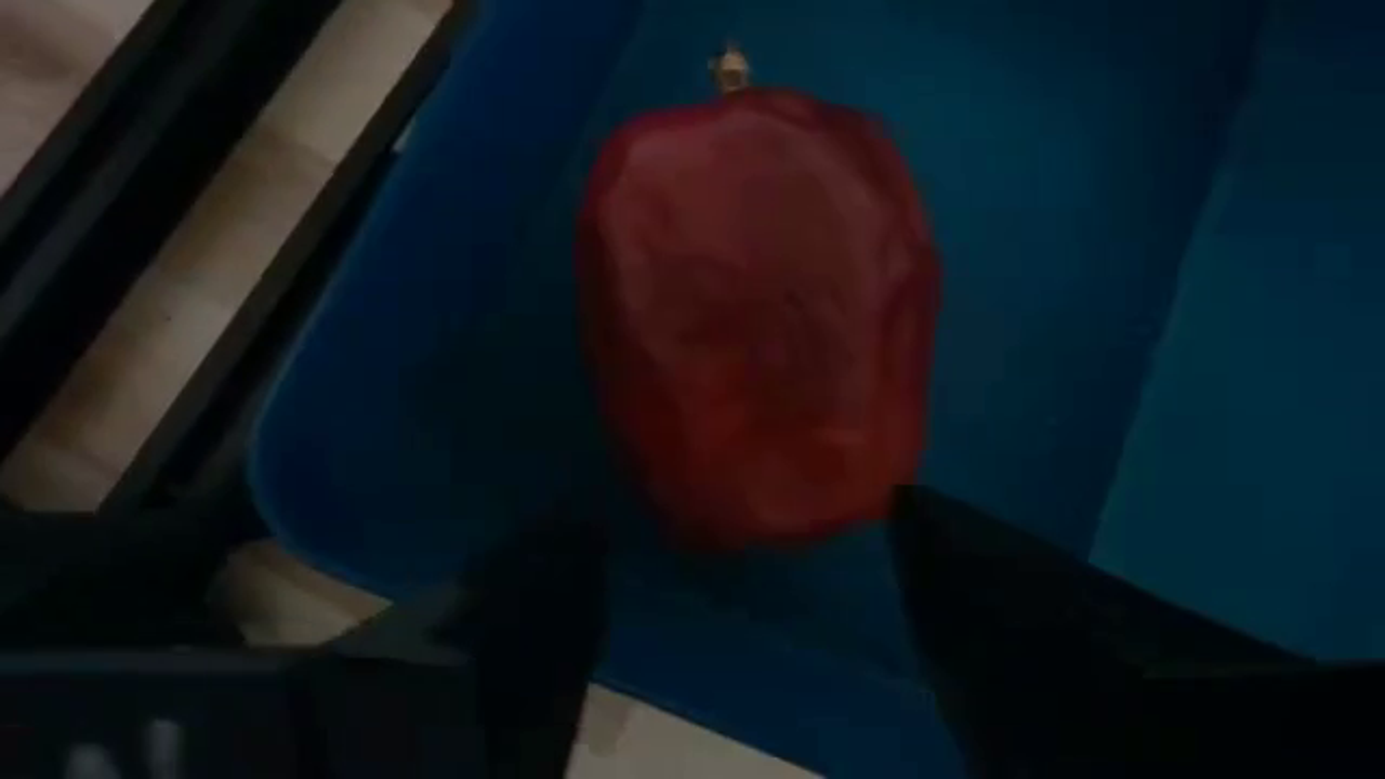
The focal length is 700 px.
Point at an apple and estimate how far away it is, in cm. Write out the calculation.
Position in the image: (756, 314)
Edges: (580, 317), (940, 279)
Size in the image = √((940 - 580)² + (317 - 279)²) = 362 px
Real size ≈ 5.9 cm
Depth = focal length × real size / size in the image = 700 × 5.9 / 362 = 11.4 cm
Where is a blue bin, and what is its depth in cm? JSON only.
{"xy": [1126, 258], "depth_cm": 18.9}
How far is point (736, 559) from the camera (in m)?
0.171
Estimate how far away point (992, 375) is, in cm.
18.2
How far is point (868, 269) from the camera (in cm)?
10.6
